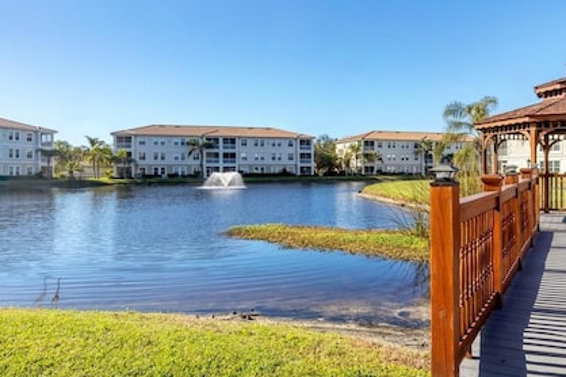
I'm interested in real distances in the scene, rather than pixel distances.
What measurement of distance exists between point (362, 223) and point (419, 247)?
7187 mm

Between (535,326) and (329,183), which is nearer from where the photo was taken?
(535,326)

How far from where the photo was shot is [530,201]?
8.17m

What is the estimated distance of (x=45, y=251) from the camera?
1503 cm

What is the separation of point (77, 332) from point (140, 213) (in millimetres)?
21206

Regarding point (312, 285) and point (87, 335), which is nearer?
point (87, 335)

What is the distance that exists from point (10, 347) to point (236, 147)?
71602mm

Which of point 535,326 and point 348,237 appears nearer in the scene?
point 535,326

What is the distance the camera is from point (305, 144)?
260 feet

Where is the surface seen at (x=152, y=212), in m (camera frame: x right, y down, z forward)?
(-7.00, 1.27, 26.31)

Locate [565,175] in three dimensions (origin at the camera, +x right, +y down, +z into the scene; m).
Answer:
(8.05, -0.36, 12.72)

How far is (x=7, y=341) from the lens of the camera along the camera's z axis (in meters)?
4.99

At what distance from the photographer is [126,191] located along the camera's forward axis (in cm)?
4596

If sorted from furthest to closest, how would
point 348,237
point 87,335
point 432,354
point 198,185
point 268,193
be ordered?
point 198,185 → point 268,193 → point 348,237 → point 87,335 → point 432,354

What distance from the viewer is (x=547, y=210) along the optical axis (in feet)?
41.9

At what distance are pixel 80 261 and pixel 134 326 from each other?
8.70 meters

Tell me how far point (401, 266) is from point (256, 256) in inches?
158

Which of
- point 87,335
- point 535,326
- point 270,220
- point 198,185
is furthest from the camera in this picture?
point 198,185

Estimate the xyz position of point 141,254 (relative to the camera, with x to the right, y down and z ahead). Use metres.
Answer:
(-4.06, 1.90, 14.15)

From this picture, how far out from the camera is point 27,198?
37.5m

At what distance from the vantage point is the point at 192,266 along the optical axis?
39.5ft

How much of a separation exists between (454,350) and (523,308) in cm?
228

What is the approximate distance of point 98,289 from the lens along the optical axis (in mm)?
9998
